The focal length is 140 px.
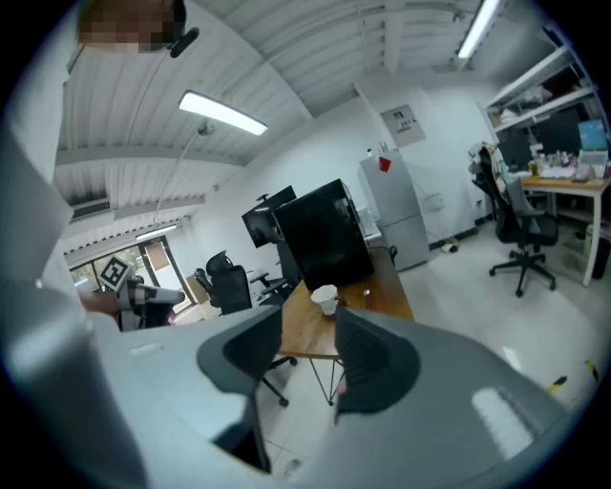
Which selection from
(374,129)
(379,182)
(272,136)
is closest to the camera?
(379,182)

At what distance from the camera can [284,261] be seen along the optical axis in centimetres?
153.8

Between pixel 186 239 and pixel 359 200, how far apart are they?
5397 millimetres

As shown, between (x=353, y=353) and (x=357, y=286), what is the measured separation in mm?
628

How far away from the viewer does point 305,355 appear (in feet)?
1.231

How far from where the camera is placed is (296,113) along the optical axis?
1.903 m

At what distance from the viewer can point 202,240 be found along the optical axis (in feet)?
12.894

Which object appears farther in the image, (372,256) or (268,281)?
(268,281)

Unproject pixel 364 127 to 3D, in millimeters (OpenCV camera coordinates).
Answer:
(852, -1668, 1752)

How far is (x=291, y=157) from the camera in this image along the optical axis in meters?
2.305

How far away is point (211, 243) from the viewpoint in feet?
12.313

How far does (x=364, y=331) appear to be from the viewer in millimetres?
63

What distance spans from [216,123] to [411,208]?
2.815 meters

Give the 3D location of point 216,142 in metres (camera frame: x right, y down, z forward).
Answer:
(-1.508, -1.585, 1.874)

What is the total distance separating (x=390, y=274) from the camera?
596mm

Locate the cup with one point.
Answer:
(325, 300)

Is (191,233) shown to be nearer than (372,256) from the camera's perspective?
No

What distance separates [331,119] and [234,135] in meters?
1.604
